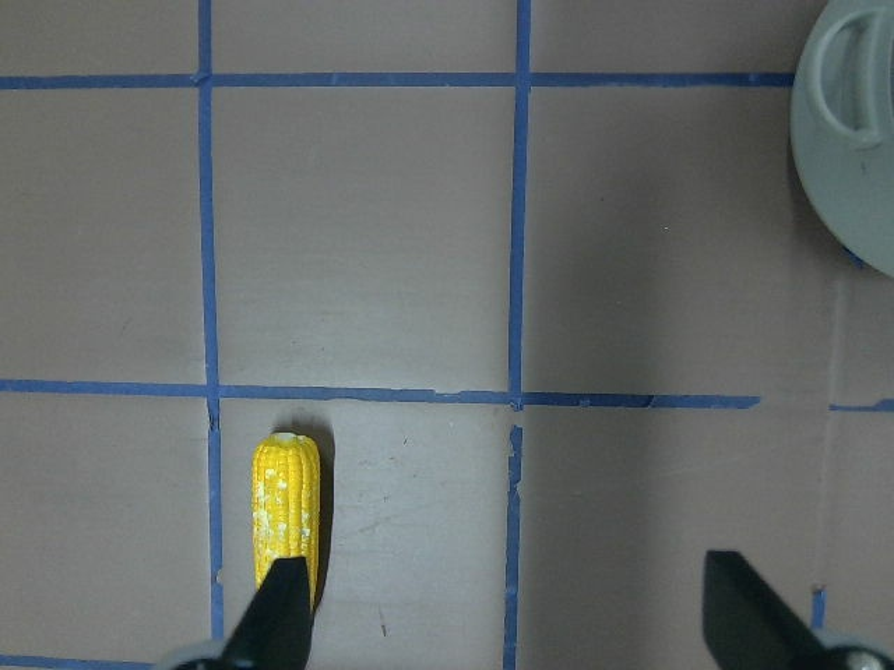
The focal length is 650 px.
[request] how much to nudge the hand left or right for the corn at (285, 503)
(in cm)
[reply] Left by 13.4 cm
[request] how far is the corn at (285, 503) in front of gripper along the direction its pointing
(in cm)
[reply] 29.9 cm
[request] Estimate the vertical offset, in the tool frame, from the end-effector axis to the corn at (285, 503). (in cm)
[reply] Down by 9.7 cm
